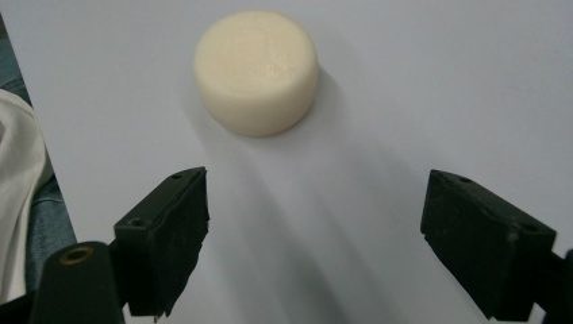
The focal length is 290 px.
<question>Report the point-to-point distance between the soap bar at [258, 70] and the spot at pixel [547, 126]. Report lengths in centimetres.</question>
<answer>About 16.4 cm.</answer>
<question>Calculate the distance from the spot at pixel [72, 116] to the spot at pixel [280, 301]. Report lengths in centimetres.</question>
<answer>Looks like 16.2 cm.</answer>
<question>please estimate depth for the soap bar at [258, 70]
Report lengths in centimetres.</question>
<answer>Looks like 14.3 cm.</answer>
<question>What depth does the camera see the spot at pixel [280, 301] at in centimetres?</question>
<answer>Looks like 13.4 cm.</answer>
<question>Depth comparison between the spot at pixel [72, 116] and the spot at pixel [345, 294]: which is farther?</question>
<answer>The spot at pixel [72, 116], it's more distant.</answer>
